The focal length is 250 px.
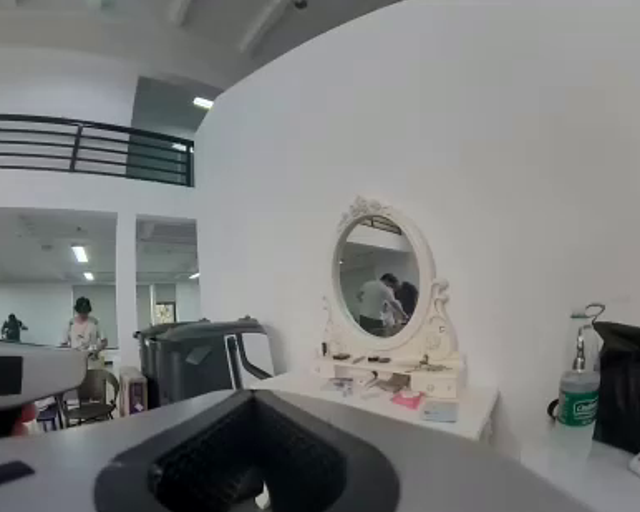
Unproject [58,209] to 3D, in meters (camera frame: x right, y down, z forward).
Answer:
(-2.550, -0.534, 1.637)

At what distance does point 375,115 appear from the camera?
3.841 ft

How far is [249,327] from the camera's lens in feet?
4.513

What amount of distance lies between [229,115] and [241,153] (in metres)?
0.607

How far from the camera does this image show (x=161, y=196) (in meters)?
2.475

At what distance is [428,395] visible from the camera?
2.717 feet

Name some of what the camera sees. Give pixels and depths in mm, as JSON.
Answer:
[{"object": "dressing table", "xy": [403, 405], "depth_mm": 782}]

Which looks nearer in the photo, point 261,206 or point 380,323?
point 380,323

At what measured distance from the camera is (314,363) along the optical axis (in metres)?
1.214

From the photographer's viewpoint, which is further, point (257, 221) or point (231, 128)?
point (231, 128)

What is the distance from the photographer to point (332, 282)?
4.282 feet

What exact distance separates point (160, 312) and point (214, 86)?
14.818 ft

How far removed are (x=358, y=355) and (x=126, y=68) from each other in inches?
178.11

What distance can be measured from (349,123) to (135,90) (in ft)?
11.327

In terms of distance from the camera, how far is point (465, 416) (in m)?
0.644

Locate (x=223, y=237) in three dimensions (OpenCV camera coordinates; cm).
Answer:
(-88.9, -17.9, 220.2)

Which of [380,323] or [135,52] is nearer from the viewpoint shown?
[380,323]

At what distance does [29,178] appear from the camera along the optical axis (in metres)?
1.415
